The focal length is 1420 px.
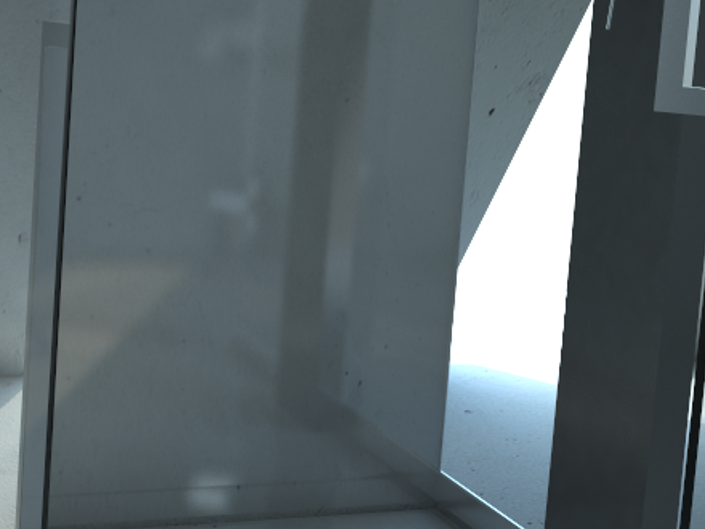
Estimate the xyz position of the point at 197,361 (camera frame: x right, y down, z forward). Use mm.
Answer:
(-271, 169, 2505)

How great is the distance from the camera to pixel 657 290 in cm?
198

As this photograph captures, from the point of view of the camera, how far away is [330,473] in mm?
2646

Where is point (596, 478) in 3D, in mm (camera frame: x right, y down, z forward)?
(360, 314, 2127)

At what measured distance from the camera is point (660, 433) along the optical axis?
2007mm

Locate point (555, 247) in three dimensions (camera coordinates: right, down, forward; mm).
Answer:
(334, -28, 2347)

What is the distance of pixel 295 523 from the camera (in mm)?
2596

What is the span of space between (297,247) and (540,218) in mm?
443

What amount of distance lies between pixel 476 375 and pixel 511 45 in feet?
1.96

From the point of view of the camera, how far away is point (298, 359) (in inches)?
102

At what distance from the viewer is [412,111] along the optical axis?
8.46 feet

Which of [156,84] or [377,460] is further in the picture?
[377,460]

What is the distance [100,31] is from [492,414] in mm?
955

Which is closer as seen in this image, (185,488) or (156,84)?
(156,84)

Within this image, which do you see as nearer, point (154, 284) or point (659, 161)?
point (659, 161)

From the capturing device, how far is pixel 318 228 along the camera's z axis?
255cm

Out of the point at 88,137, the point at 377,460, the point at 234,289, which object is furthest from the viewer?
the point at 377,460

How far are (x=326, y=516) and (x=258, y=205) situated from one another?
594 mm

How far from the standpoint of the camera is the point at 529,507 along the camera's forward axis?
7.96 ft

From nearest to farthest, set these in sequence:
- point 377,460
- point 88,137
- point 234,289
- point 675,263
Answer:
point 675,263 → point 88,137 → point 234,289 → point 377,460

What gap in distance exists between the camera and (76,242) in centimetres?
238

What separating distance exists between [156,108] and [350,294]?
50 cm

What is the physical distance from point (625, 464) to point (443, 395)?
69 centimetres
